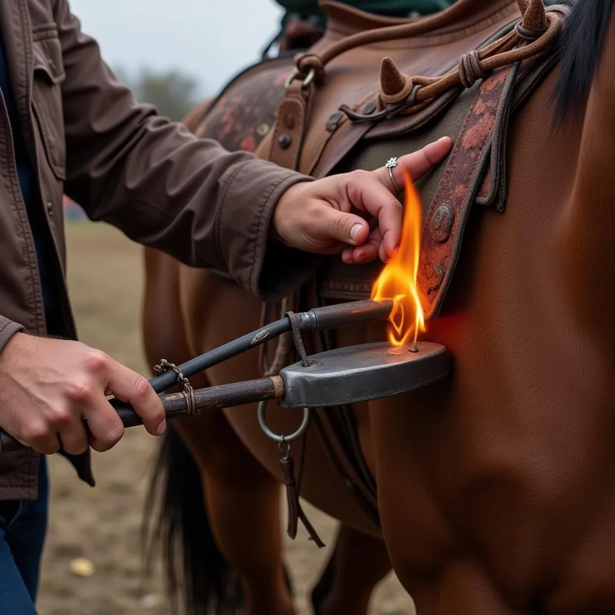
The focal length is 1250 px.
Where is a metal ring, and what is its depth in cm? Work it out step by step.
Pixel: (275, 435)
Endpoints: (258, 420), (305, 430)
Apparent size = √((305 - 258)² + (430 - 420)²) = 48 px
Real size ≈ 4.5 cm
Distance from the camera = focal length × real size / apparent size = 1250 × 4.5 / 48 = 117.2 cm
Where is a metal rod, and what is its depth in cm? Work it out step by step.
Pixel: (274, 332)
Endpoints: (112, 403), (392, 302)
Apparent size = √((392 - 112)² + (403 - 302)²) = 298 px
Real size ≈ 24.2 cm
Distance from the camera = focal length × real size / apparent size = 1250 × 24.2 / 298 = 101.5 cm
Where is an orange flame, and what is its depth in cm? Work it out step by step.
Pixel: (403, 275)
Endpoints: (399, 346), (407, 173)
Apparent size = √((407 - 399)² + (346 - 173)²) = 173 px
Real size ≈ 14.5 cm
Distance from the camera = focal length × real size / apparent size = 1250 × 14.5 / 173 = 104.8 cm
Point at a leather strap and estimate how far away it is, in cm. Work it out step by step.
Pixel: (461, 187)
Endpoints: (426, 318), (502, 69)
Apparent size = √((502 - 426)² + (318 - 69)²) = 260 px
Real size ≈ 21.0 cm
Distance from the camera = focal length × real size / apparent size = 1250 × 21.0 / 260 = 101.0 cm
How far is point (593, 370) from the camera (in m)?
0.942
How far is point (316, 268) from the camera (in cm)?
119.1
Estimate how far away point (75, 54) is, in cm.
130.2
